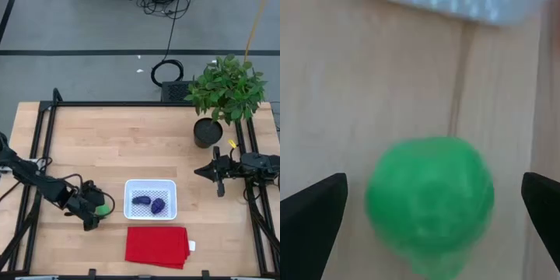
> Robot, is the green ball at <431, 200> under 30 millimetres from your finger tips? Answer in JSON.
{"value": true}
